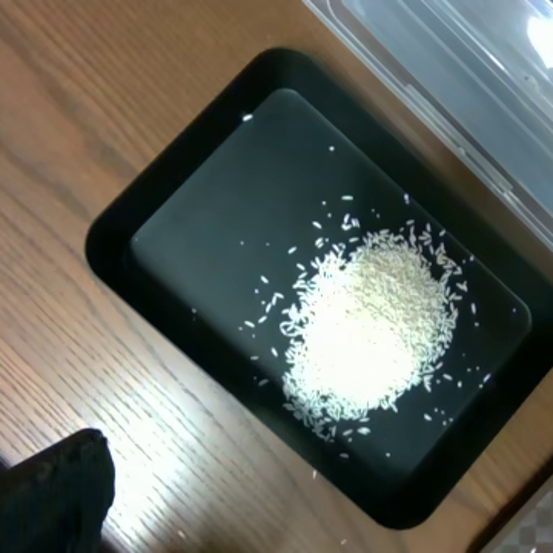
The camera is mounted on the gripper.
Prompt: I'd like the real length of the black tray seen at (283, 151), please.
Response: 28.7 centimetres.

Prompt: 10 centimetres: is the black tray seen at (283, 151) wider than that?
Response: Yes.

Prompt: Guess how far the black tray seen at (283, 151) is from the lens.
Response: 34.8 centimetres.

